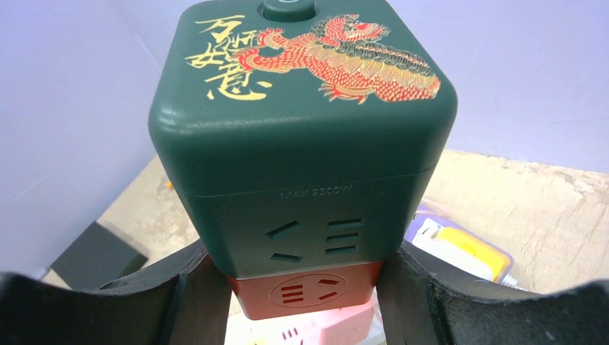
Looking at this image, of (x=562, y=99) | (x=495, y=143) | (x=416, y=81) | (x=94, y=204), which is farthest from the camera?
(x=94, y=204)

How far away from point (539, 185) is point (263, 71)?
1.549 feet

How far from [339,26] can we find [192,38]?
3.5cm

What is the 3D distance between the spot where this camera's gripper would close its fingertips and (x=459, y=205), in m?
0.348

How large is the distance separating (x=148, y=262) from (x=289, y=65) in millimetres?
548

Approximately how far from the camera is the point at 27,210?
1.794 feet

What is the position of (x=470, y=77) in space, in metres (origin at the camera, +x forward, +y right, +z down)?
(0.385, 0.200, -0.123)

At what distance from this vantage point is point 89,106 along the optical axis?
1.950 ft

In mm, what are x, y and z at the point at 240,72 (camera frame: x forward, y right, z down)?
(64, -14, -21)

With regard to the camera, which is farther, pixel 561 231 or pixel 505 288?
pixel 561 231

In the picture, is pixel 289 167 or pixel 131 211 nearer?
pixel 289 167

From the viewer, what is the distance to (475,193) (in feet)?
1.417

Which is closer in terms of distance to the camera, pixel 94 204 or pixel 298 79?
pixel 298 79

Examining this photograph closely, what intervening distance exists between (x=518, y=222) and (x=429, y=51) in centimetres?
24.2

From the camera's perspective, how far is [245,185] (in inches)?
2.54

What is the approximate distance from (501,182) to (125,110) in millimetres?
710

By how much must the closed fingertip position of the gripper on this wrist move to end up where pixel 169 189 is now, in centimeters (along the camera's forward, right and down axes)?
(46.8, -27.8, -0.1)

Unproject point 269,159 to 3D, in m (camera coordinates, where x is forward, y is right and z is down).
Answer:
(0.060, -0.008, -0.003)

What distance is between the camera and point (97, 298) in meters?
0.047

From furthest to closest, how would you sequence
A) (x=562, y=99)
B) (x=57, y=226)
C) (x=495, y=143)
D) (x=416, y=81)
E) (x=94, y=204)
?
(x=94, y=204) → (x=57, y=226) → (x=495, y=143) → (x=562, y=99) → (x=416, y=81)

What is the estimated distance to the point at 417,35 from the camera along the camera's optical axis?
374 mm

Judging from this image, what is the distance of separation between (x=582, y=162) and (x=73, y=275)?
775mm

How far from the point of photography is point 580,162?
1.328ft

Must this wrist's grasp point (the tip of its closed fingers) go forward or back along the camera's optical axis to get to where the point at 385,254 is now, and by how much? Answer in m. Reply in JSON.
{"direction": "back", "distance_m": 0.049}

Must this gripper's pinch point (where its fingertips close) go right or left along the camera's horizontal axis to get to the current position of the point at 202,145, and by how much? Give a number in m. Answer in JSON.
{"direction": "left", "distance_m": 0.018}

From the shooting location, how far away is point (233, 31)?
75 mm

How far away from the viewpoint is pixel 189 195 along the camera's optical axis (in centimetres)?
6.7
